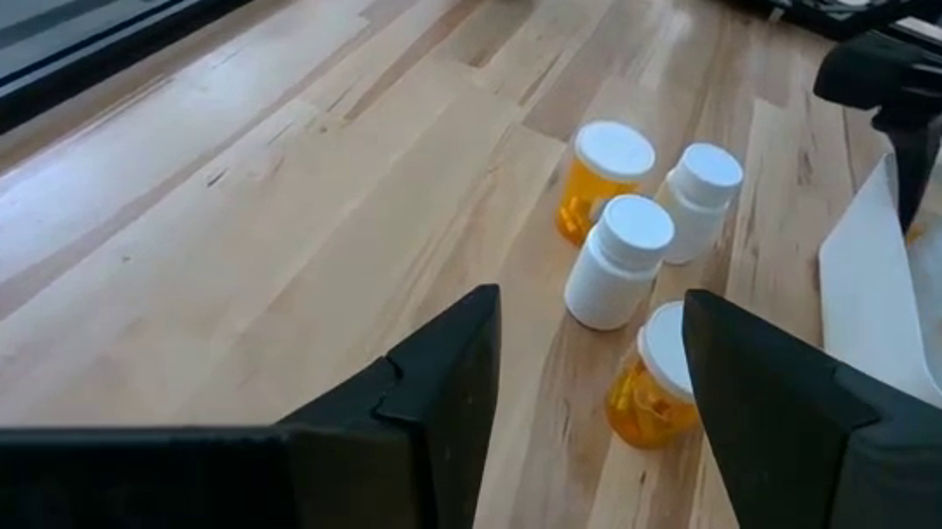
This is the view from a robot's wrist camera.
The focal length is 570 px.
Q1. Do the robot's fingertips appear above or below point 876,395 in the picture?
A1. Above.

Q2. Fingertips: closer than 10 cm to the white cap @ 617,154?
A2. No.

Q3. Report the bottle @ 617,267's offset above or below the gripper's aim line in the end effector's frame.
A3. 6.0 cm down.

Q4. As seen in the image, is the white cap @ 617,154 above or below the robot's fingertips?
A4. Above.

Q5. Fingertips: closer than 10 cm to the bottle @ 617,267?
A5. No.

